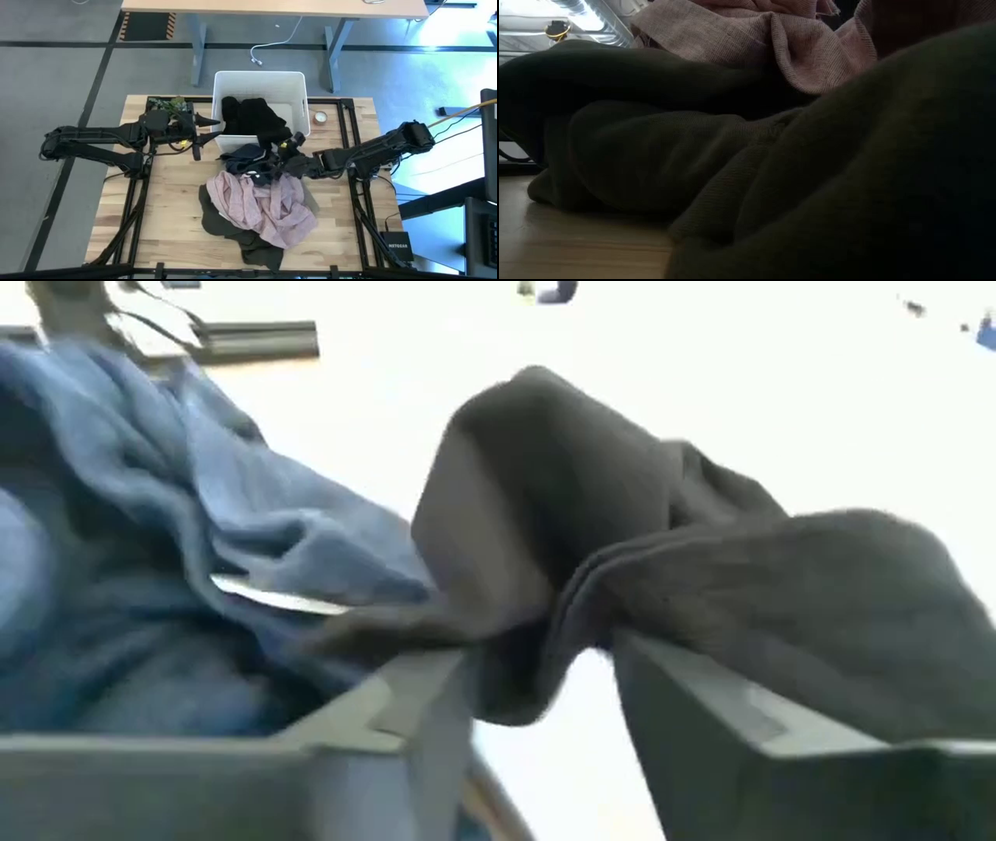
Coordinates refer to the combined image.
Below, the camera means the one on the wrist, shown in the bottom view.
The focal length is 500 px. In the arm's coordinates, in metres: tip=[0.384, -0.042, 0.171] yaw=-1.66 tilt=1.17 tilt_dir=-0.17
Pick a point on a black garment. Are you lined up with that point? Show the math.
Black garment: at (701, 546)
Spot straight below the gripper: (546, 647)
Offset right in the picture: about 0.018 m
Offset up in the picture: about -0.001 m
Picture right, in the arm's axes = (cos(yaw), sin(yaw)) = (cos(-1.66), sin(-1.66)) = (-0.089, -0.996)
Picture up, in the arm's axes = (-sin(yaw), cos(yaw)) = (0.996, -0.089)
Move = offset right * picture right + offset up * picture up = 0.018 * (-0.089, -0.996) + (-0.001) * (0.996, -0.089) = (-0.003, -0.018) m
Target = tip + move = (0.384, -0.042) + (-0.003, -0.018) = (0.381, -0.060) m
Length of the move = sqrt((-0.003)^2 + (-0.018)^2) = 0.018 m
Lined up (within 0.02 m)? 0.018 < 0.02, so yes
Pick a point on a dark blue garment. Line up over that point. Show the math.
Dark blue garment: at (157, 546)
Spot straight below the gripper: (546, 647)
Offset right in the picture: about -0.095 m
Offset up in the picture: about 0.026 m
Picture right, in the arm's axes = (cos(yaw), sin(yaw)) = (cos(-1.66), sin(-1.66)) = (-0.089, -0.996)
Picture up, in the arm's axes = (-sin(yaw), cos(yaw)) = (0.996, -0.089)
Move = offset right * picture right + offset up * picture up = -0.095 * (-0.089, -0.996) + 0.026 * (0.996, -0.089) = (0.034, 0.092) m
Target = tip + move = (0.384, -0.042) + (0.034, 0.092) = (0.418, 0.050) m
Length of the move = sqrt(0.034^2 + 0.092^2) = 0.098 m
Lined up before the move (within 0.02 m)? 0.098 >= 0.02, so no
